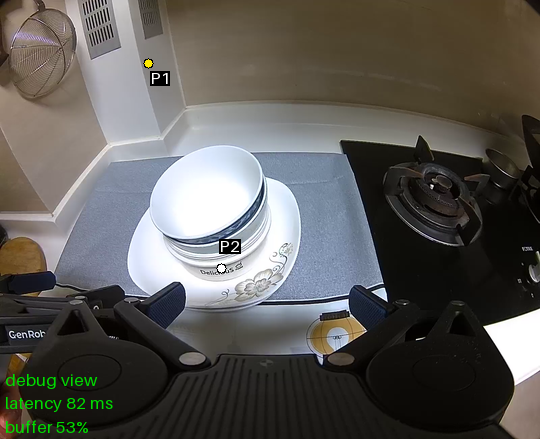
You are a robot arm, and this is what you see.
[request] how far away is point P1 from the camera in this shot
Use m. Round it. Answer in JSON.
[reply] {"result_m": 0.37}
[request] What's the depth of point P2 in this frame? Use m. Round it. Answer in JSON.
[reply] {"result_m": 0.23}
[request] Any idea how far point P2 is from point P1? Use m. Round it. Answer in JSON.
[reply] {"result_m": 0.42}
